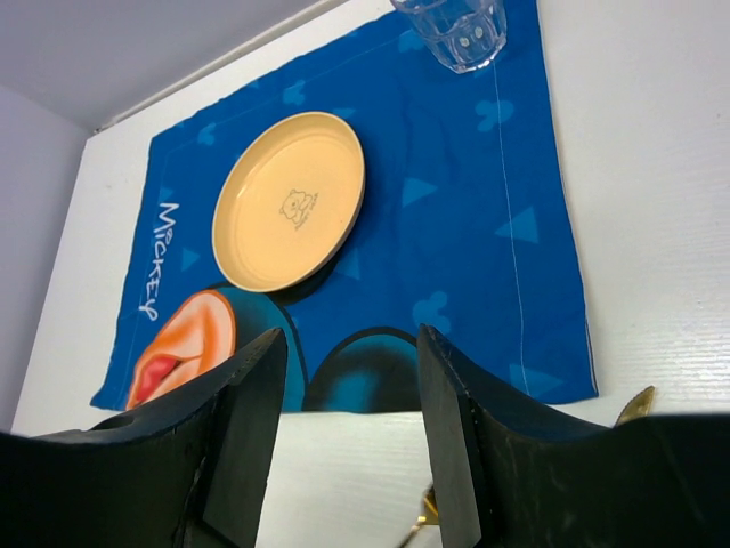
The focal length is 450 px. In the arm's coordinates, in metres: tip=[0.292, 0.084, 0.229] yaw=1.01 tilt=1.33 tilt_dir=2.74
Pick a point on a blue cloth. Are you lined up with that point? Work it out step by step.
Blue cloth: at (460, 246)
Going straight down, the gripper lands at: (523, 403)
Offset right in the picture ≈ -0.029 m
Offset up in the picture ≈ 0.126 m
Picture right, in the arm's axes = (cos(yaw), sin(yaw)) = (cos(1.01), sin(1.01)) = (0.532, 0.847)
Picture up, in the arm's axes = (-sin(yaw), cos(yaw)) = (-0.847, 0.532)
Move = offset right * picture right + offset up * picture up = -0.029 * (0.532, 0.847) + 0.126 * (-0.847, 0.532) = (-0.122, 0.042) m
Target = tip + move = (0.292, 0.084) + (-0.122, 0.042) = (0.170, 0.126) m
Length of the move = sqrt((-0.122)^2 + 0.042^2) = 0.129 m
Lined up (within 0.02 m)? 0.129 >= 0.02, so no
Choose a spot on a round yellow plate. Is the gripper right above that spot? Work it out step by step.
Round yellow plate: at (290, 199)
Going straight down, the gripper lands at: (523, 403)
Offset right in the picture ≈ -0.207 m
Offset up in the picture ≈ 0.229 m
Picture right, in the arm's axes = (cos(yaw), sin(yaw)) = (cos(1.01), sin(1.01)) = (0.532, 0.847)
Picture up, in the arm's axes = (-sin(yaw), cos(yaw)) = (-0.847, 0.532)
Move = offset right * picture right + offset up * picture up = -0.207 * (0.532, 0.847) + 0.229 * (-0.847, 0.532) = (-0.304, -0.054) m
Target = tip + move = (0.292, 0.084) + (-0.304, -0.054) = (-0.012, 0.030) m
Length of the move = sqrt((-0.304)^2 + (-0.054)^2) = 0.309 m
Lined up (within 0.02 m)? 0.309 >= 0.02, so no
